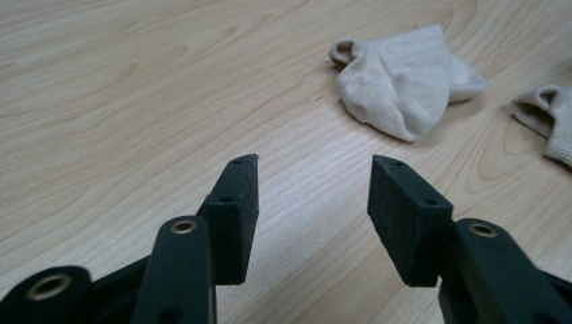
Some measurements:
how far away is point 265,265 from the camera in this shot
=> Maybe 14.1 centimetres.
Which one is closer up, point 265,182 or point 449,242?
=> Point 449,242 is nearer.
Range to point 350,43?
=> The camera is 20.4 centimetres from point 350,43.
